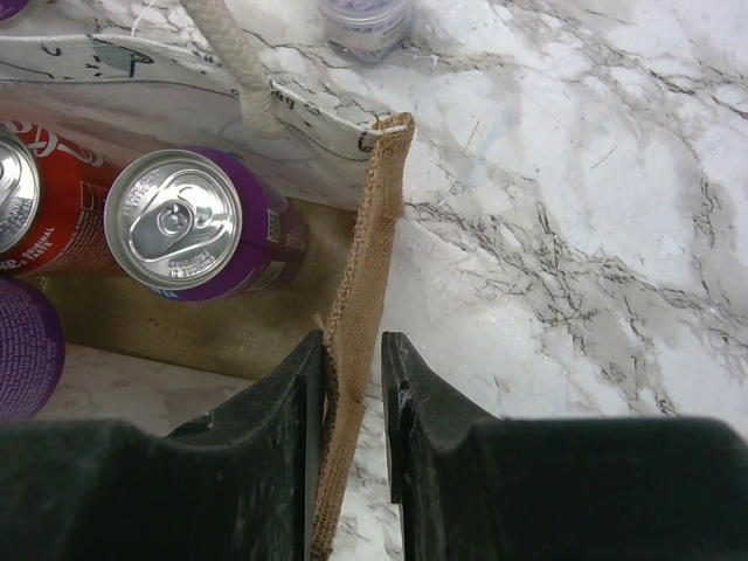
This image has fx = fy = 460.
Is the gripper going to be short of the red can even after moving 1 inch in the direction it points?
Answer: Yes
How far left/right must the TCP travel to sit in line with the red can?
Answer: Left 5.0 inches
